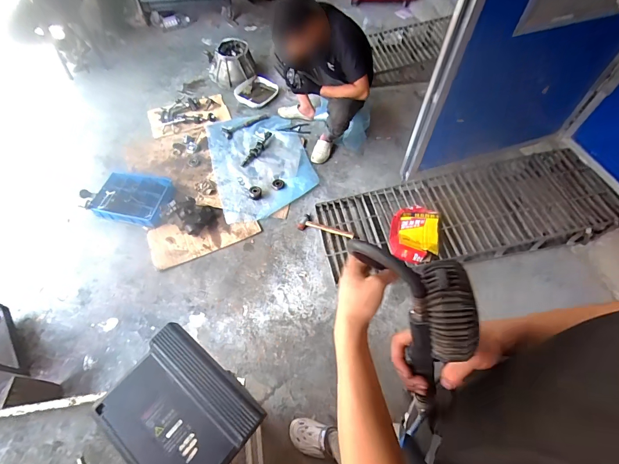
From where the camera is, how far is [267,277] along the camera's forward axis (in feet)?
4.829

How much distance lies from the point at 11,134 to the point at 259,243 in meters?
1.398

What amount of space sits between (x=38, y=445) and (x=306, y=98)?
1.597m

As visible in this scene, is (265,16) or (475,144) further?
(265,16)

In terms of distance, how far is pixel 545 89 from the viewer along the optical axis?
43.98 inches

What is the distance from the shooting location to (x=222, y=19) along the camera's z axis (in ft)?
5.911

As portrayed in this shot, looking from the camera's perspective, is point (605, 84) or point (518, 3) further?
point (605, 84)

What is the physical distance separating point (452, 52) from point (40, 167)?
1792mm

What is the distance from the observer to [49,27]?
156.5 centimetres

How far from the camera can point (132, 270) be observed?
56.11 inches

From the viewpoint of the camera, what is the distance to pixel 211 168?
1686 millimetres

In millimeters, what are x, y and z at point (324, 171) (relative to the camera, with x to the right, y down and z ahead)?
(76, -310, 1702)

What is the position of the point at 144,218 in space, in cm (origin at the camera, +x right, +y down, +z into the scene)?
(-75.3, -6.2, 150.8)

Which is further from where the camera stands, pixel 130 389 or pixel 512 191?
pixel 512 191

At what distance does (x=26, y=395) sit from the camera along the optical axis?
3.268 feet

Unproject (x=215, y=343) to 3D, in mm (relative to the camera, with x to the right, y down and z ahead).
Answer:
(-371, 441, 1316)

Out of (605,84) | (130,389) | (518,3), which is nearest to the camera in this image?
(130,389)

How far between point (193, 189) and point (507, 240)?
1417mm

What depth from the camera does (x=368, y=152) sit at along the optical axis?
1.785 m

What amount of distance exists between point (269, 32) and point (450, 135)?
4.072ft

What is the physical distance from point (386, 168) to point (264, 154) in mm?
666

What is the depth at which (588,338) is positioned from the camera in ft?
0.843

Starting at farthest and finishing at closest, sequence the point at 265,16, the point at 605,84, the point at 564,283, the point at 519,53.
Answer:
the point at 265,16 → the point at 564,283 → the point at 605,84 → the point at 519,53
